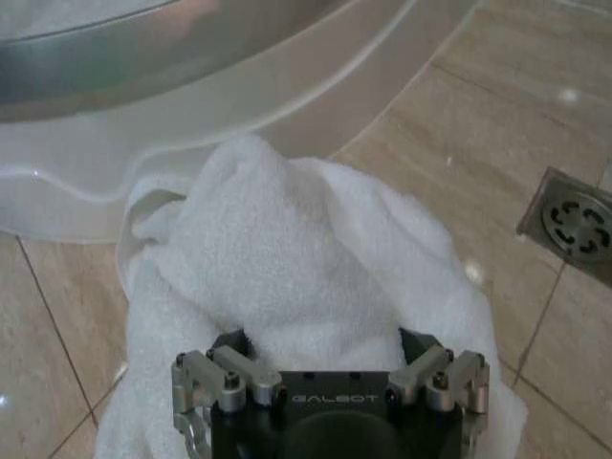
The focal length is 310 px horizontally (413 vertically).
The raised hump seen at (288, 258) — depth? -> About 0.177 meters.
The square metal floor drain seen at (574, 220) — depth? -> About 0.349 meters.
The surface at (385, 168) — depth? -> About 0.406 meters.
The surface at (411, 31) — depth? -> About 0.436 meters.
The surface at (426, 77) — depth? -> About 0.480 meters.
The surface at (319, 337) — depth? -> About 0.176 meters.
